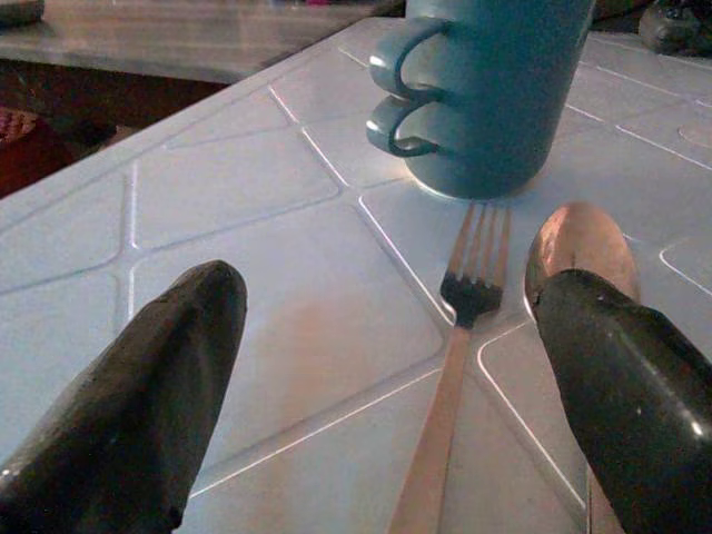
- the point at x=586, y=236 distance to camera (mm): 149
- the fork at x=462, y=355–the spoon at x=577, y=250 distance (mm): 51
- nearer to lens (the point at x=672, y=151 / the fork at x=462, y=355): fork at x=462, y=355
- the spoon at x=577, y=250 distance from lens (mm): 144
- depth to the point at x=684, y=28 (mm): 434
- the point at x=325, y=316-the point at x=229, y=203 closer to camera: point at x=325, y=316
